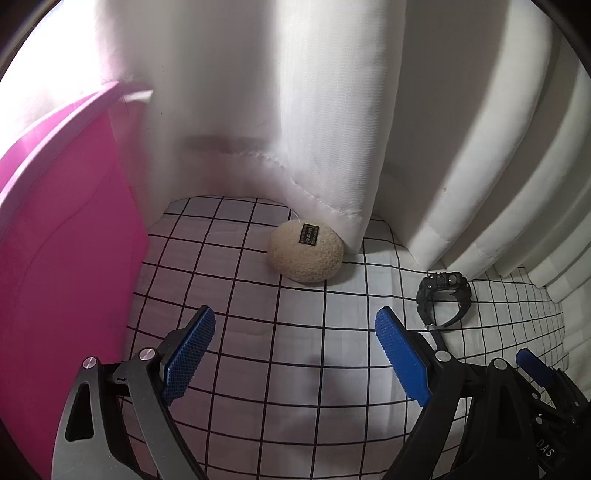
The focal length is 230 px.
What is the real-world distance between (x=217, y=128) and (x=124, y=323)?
0.246 meters

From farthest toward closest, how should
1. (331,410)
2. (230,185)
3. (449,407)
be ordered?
1. (230,185)
2. (331,410)
3. (449,407)

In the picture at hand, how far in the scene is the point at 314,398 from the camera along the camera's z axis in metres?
0.176

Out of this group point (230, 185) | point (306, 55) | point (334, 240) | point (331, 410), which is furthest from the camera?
point (230, 185)

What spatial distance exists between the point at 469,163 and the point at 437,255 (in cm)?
13.3

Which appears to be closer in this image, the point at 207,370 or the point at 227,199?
the point at 207,370

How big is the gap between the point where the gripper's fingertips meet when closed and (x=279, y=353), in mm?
97

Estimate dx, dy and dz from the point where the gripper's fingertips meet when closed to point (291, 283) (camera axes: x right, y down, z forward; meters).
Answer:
(-0.005, 0.004, 0.115)

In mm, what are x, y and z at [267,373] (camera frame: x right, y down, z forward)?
(-27, 116, 186)

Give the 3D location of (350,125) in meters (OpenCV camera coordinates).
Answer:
(0.042, -0.095, 0.155)

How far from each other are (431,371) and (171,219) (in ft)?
1.037

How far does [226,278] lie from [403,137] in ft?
0.839

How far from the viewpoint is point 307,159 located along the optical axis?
8.34 inches

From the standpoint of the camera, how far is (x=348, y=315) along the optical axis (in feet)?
0.757

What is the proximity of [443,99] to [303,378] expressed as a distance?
0.973 feet

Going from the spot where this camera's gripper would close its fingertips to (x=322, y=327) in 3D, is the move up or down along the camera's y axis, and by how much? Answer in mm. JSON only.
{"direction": "down", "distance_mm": 47}

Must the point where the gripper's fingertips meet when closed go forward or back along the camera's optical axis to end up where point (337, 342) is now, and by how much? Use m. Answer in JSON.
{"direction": "forward", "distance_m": 0.081}

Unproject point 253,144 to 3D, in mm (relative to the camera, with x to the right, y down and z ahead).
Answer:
(-53, -130, 261)

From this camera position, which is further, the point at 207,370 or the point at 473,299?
the point at 473,299

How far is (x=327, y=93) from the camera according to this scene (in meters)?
0.142

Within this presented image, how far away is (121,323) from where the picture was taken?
6.39 inches

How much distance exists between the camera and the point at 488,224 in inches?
7.99

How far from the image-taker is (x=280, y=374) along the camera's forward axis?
18.7 centimetres

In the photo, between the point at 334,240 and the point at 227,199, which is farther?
the point at 227,199

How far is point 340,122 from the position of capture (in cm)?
15.5

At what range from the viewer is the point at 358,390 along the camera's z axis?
0.183m

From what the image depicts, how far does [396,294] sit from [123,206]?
0.309m
